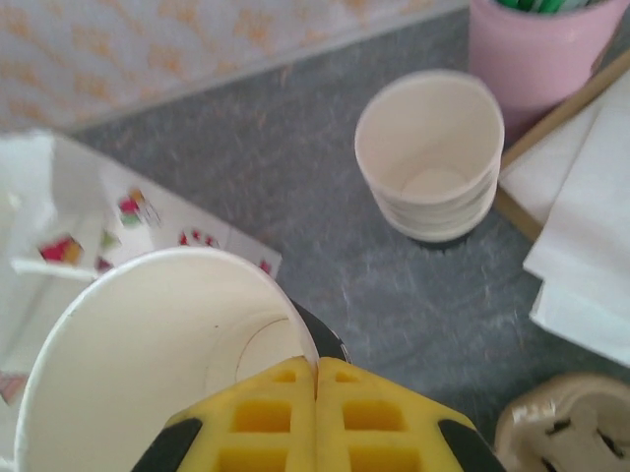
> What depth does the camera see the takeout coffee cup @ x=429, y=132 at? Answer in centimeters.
around 24.7 centimeters
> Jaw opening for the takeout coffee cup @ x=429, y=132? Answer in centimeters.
around 8.3 centimeters
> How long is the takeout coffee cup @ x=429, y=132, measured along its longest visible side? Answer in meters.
around 0.118 meters
